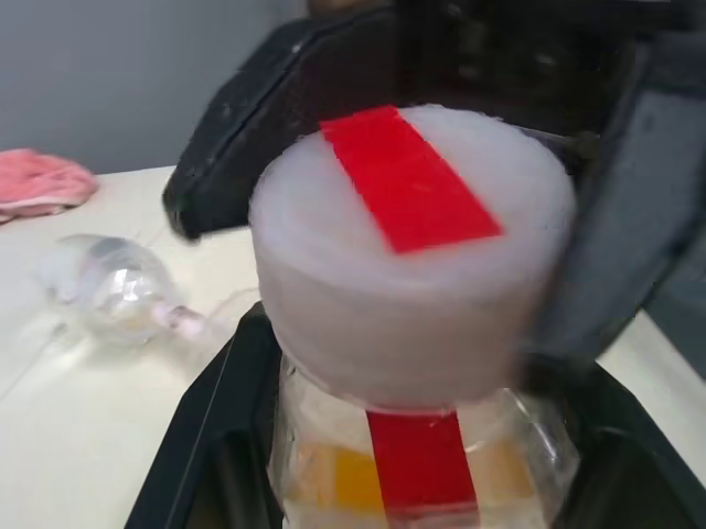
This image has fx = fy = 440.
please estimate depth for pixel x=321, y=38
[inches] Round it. 3in or so.
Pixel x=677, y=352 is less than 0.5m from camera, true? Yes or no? Yes.
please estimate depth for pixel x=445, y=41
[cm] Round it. Its depth is about 9cm.
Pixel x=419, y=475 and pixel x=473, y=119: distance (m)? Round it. Straight line: 0.05m.
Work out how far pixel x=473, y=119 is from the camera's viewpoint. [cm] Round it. It's about 7cm away.
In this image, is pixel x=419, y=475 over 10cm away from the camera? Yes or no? No.
